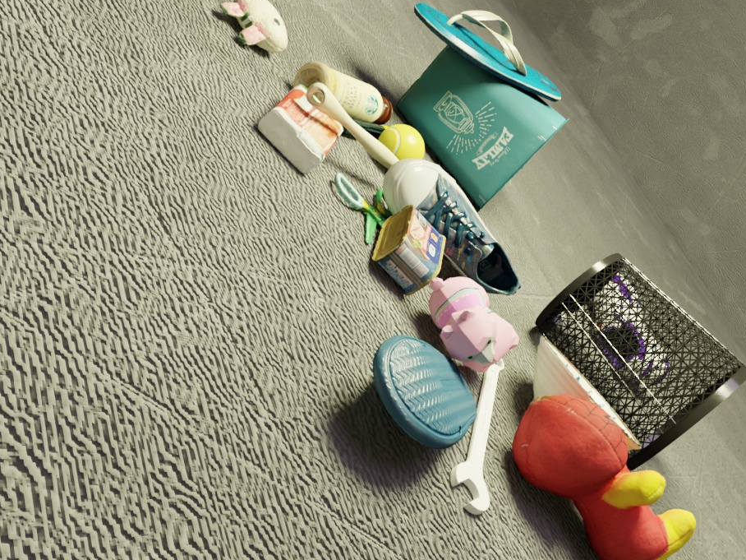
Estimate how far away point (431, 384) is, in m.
0.663
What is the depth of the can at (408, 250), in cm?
86.0
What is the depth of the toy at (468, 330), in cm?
81.0
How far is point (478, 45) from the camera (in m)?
1.140
